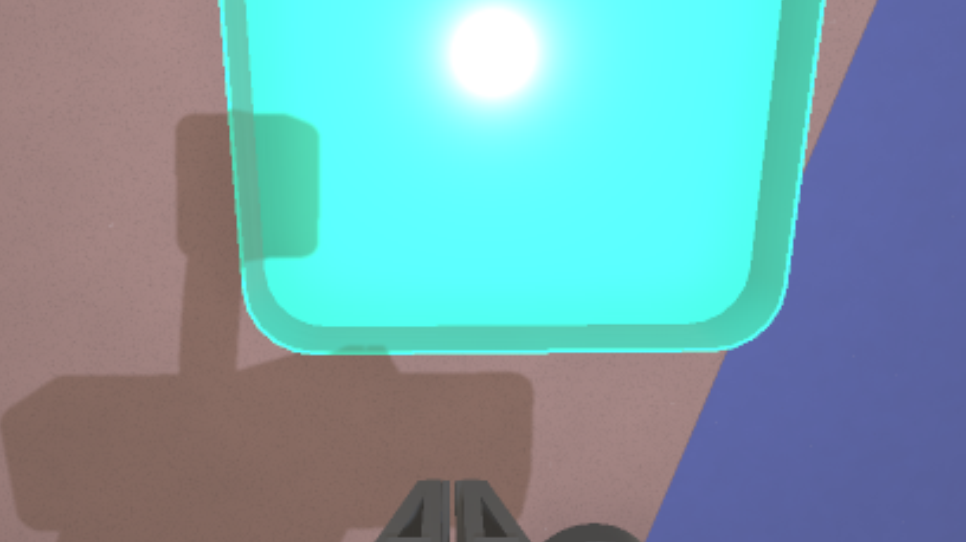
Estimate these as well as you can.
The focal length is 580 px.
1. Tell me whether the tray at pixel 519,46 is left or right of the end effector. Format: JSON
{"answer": "right"}
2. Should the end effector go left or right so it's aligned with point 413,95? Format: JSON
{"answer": "left"}
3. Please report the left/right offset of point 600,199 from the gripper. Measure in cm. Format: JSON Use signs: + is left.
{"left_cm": -8.8}
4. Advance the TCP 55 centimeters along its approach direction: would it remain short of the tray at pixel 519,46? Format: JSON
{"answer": false}
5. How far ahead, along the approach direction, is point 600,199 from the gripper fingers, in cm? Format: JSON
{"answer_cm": 23.2}
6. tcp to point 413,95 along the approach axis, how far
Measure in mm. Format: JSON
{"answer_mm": 229}
